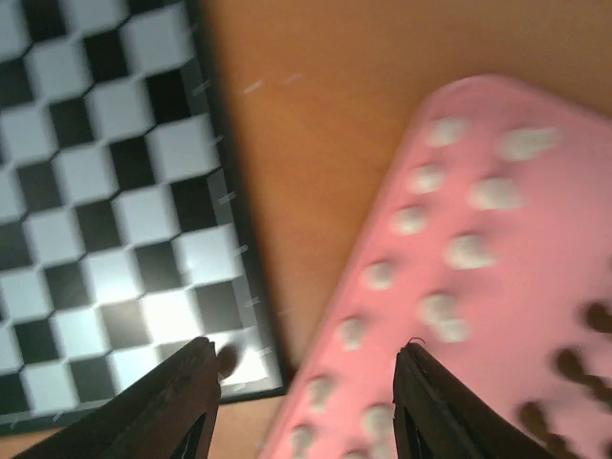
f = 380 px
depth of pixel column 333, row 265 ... 23 centimeters
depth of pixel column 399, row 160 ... 22 centimeters
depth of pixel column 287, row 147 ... 23 centimeters
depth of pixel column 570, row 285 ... 22 centimeters
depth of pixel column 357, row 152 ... 22 centimeters
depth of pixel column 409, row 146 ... 22 centimeters
